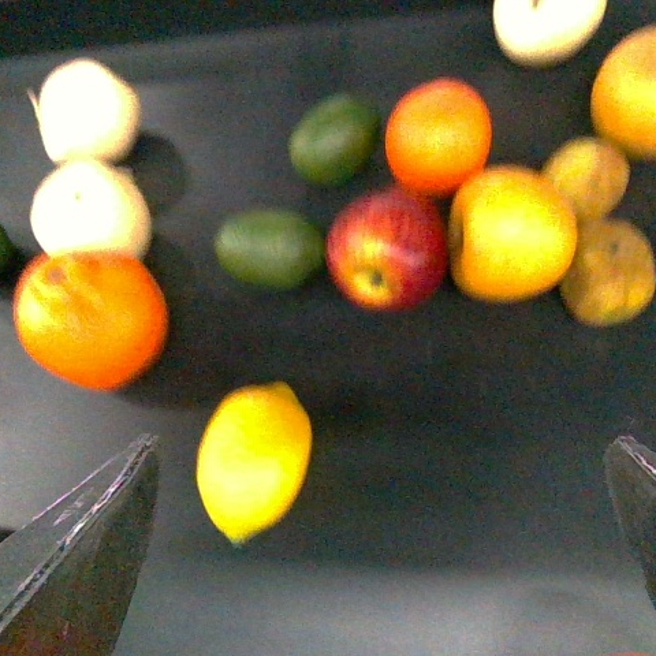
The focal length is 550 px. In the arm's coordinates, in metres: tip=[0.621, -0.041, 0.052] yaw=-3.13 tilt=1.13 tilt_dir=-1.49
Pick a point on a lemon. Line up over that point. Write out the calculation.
Lemon: pixel (254, 458)
Spot straight below the gripper: (407, 625)
Gap right in the image ≈ -0.078 m
Gap up in the image ≈ 0.076 m
Image right, in the arm's axes = (cos(yaw), sin(yaw)) = (cos(-3.13), sin(-3.13)) = (-1.000, -0.012)
Image up, in the arm's axes = (-sin(yaw), cos(yaw)) = (0.012, -1.000)
Move = gap right × image right + gap up × image up = -0.078 × (-1.000, -0.012) + 0.076 × (0.012, -1.000) = (0.079, -0.075) m
Target = tip + move = (0.621, -0.041) + (0.079, -0.075) = (0.700, -0.116) m
Distance to move = √(0.079² + (-0.075)²) = 0.109 m
Lined up to begin with (within 0.02 m)? 0.109 ≥ 0.02, so no
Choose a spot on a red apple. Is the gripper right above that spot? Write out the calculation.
Red apple: pixel (388, 246)
Spot straight below the gripper: (407, 625)
Gap right in the image ≈ 0.002 m
Gap up in the image ≈ 0.204 m
Image right, in the arm's axes = (cos(yaw), sin(yaw)) = (cos(-3.13), sin(-3.13)) = (-1.000, -0.012)
Image up, in the arm's axes = (-sin(yaw), cos(yaw)) = (0.012, -1.000)
Move = gap right × image right + gap up × image up = 0.002 × (-1.000, -0.012) + 0.204 × (0.012, -1.000) = (0.000, -0.204) m
Target = tip + move = (0.621, -0.041) + (0.000, -0.204) = (0.621, -0.245) m
Distance to move = √(0.000² + (-0.204)²) = 0.204 m
Lined up (within 0.02 m)? 0.204 ≥ 0.02, so no
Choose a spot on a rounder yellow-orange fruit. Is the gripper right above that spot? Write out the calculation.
Rounder yellow-orange fruit: pixel (511, 233)
Spot straight below the gripper: (407, 625)
Gap right in the image ≈ 0.078 m
Gap up in the image ≈ 0.206 m
Image right, in the arm's axes = (cos(yaw), sin(yaw)) = (cos(-3.13), sin(-3.13)) = (-1.000, -0.012)
Image up, in the arm's axes = (-sin(yaw), cos(yaw)) = (0.012, -1.000)
Move = gap right × image right + gap up × image up = 0.078 × (-1.000, -0.012) + 0.206 × (0.012, -1.000) = (-0.076, -0.207) m
Target = tip + move = (0.621, -0.041) + (-0.076, -0.207) = (0.545, -0.248) m
Distance to move = √((-0.076)² + (-0.207)²) = 0.221 m
Lined up (within 0.02 m)? 0.221 ≥ 0.02, so no
